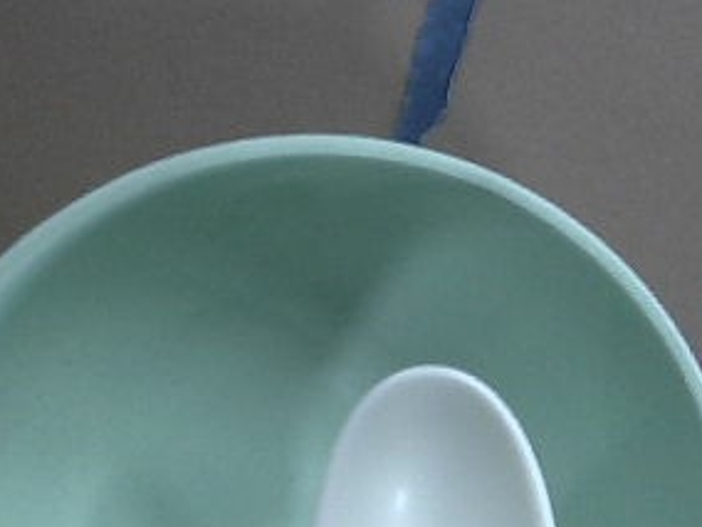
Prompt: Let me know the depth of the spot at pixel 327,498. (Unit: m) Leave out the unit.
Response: 0.156

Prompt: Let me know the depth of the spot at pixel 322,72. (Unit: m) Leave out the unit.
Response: 0.226

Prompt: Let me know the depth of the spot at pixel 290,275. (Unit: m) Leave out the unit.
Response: 0.209

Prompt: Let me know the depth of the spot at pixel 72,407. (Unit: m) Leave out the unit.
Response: 0.204

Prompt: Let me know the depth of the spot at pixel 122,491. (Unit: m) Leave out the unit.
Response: 0.213

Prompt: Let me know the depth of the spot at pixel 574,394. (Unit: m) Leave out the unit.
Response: 0.207

